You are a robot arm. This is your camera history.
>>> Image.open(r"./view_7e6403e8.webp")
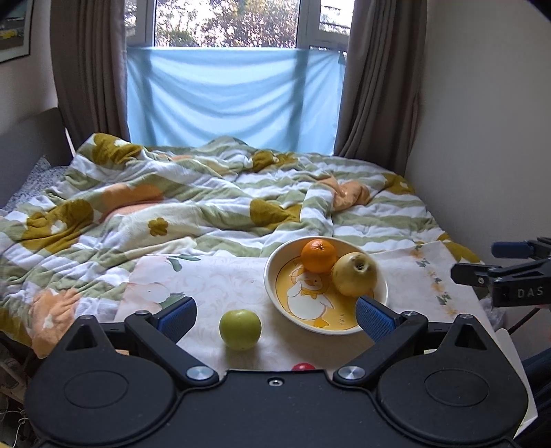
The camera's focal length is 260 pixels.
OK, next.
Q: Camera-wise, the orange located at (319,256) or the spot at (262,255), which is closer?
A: The orange located at (319,256) is closer.
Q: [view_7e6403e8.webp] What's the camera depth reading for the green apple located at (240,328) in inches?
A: It's about 11.6 inches away.
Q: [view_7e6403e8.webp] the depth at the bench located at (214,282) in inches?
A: Roughly 15.7 inches from the viewpoint.
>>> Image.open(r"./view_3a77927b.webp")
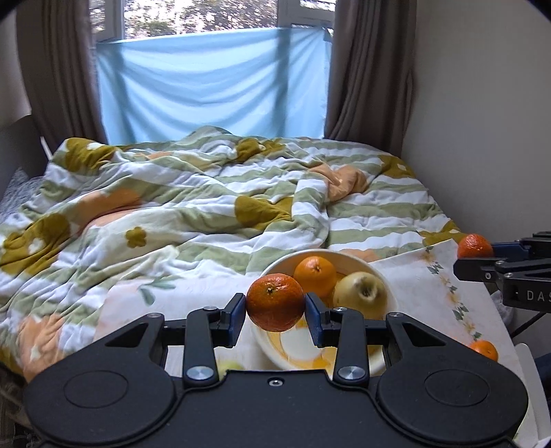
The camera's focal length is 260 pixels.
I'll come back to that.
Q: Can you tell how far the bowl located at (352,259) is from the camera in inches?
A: I'd say 14.4 inches.
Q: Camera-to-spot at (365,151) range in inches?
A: Approximately 44.5 inches.
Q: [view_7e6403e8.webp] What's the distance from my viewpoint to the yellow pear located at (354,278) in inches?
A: It's about 14.1 inches away.
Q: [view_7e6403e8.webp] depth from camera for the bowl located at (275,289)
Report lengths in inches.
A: Around 15.1 inches.
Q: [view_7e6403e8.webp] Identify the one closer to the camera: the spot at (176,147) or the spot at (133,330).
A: I'd say the spot at (133,330).
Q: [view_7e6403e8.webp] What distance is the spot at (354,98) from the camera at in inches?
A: That's 48.2 inches.
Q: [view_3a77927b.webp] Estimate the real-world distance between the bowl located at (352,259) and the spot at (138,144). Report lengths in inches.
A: I get 48.2 inches.
